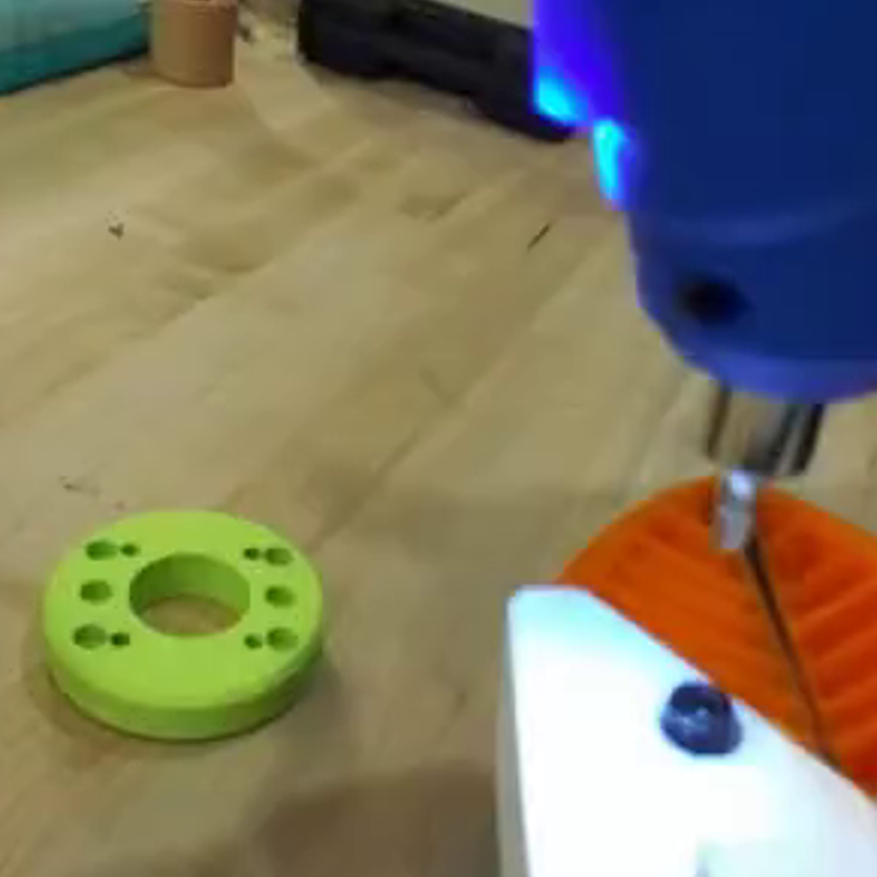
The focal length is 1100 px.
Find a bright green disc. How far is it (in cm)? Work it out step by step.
Pixel: (170, 685)
Edges: (43, 625), (320, 625)
Span in pixels = 320 - 43 = 277 px
Physical span ≈ 8.3 cm
Distance = focal length · physical span / span in pixels = 1100 · 8.3 / 277 = 33.0 cm
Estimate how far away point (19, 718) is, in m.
0.323
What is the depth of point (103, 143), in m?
0.659
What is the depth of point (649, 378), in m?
0.564
